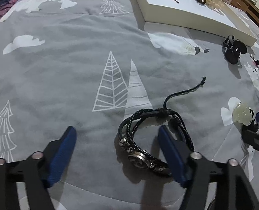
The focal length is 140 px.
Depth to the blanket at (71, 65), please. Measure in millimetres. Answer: 147 mm
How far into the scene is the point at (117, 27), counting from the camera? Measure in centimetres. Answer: 18.8 cm
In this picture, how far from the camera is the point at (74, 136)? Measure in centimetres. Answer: 11.0 cm
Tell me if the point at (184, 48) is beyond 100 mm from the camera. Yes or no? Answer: yes
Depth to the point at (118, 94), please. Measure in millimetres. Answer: 142 mm
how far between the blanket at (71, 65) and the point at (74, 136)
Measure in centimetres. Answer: 8.3 cm
